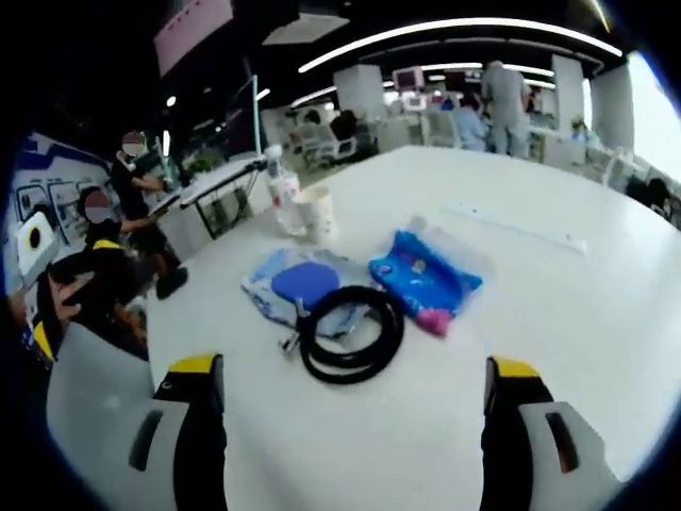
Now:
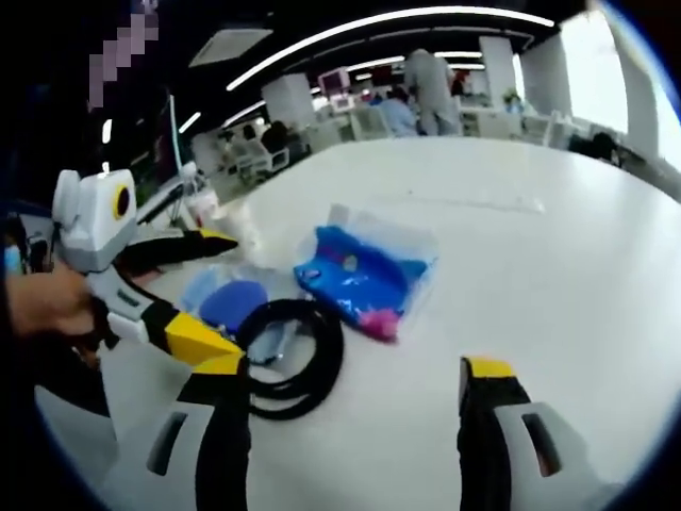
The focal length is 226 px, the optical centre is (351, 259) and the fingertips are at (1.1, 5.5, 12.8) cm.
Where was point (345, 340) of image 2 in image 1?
[405, 329]
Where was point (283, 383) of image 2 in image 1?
[347, 355]
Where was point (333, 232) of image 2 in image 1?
[409, 238]
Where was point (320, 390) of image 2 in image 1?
[380, 364]
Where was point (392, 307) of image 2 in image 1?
[447, 309]
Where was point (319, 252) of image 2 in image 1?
[393, 252]
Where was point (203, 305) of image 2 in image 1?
[275, 278]
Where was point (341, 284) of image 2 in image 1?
[408, 283]
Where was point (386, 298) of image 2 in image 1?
[444, 301]
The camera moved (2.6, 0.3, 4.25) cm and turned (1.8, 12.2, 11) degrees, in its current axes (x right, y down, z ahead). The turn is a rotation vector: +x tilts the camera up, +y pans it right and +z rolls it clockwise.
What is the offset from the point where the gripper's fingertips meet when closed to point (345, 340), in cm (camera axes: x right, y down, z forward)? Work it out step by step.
Same point in image 1: (405, 329)
Lens distortion: too large to triangulate
Depth ≈ 18.5 cm
Right of the camera ≈ -0.5 cm
Down from the camera ≈ 7.0 cm
From the fingertips = (right, down, depth) - fingertips = (-0.5, 7.0, 18.5) - (1.1, 5.5, 12.8) = (-1.6, 1.5, 5.7) cm
Between the fingers? no
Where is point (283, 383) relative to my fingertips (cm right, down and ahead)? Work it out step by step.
Same point in image 1: (347, 355)
Lens distortion: too large to triangulate
Depth ≈ 14.9 cm
Right of the camera ≈ -5.2 cm
Down from the camera ≈ 9.6 cm
From the fingertips = (right, down, depth) - fingertips = (-5.2, 9.6, 14.9) - (1.1, 5.5, 12.8) = (-6.3, 4.1, 2.1) cm
Between the fingers? no
